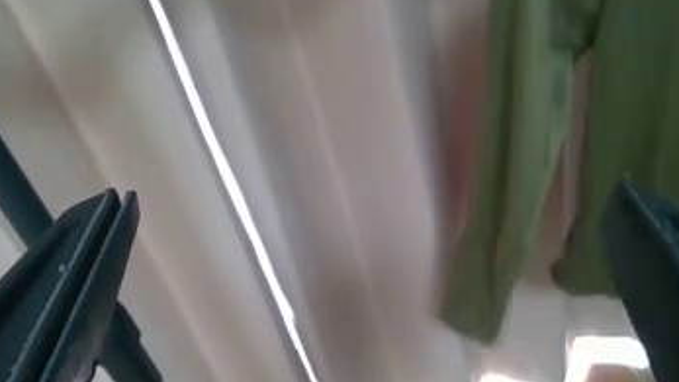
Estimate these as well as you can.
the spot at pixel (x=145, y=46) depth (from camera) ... 19.8 inches
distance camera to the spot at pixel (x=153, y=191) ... 22.6 inches
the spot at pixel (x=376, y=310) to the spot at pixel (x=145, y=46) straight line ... 16.1 inches
